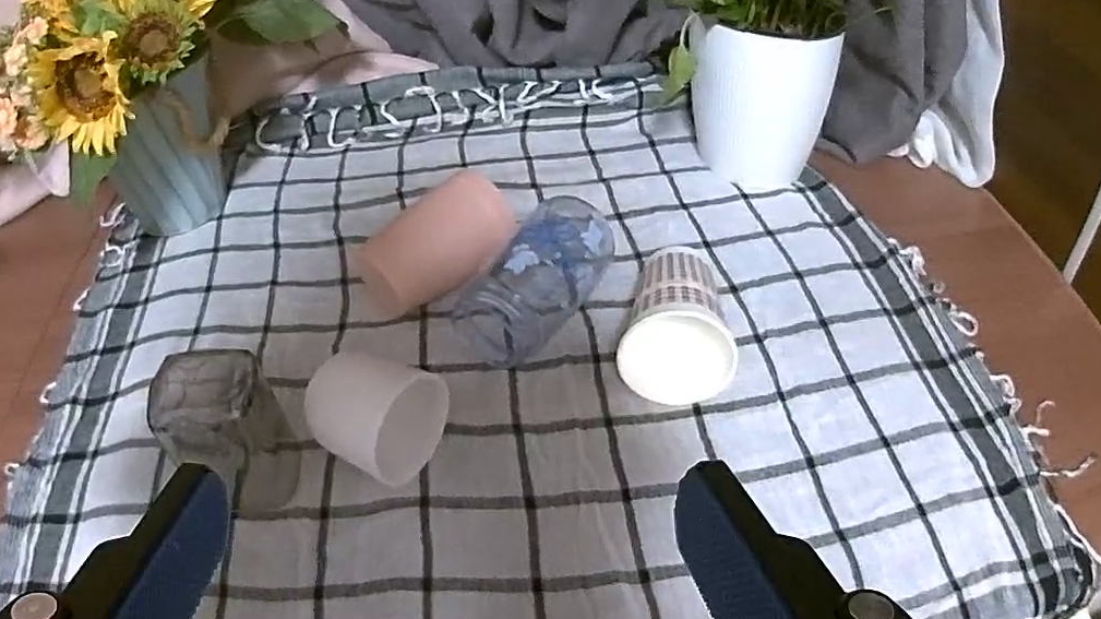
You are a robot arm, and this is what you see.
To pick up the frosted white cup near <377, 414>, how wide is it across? 3.2 in.
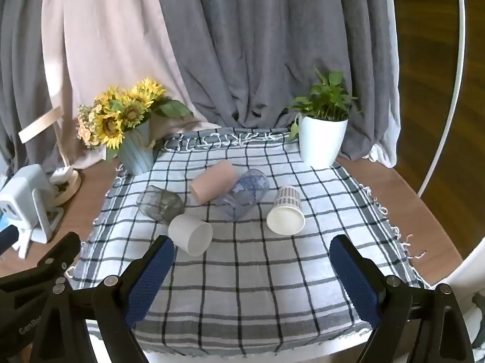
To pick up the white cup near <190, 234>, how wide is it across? 3.3 in.
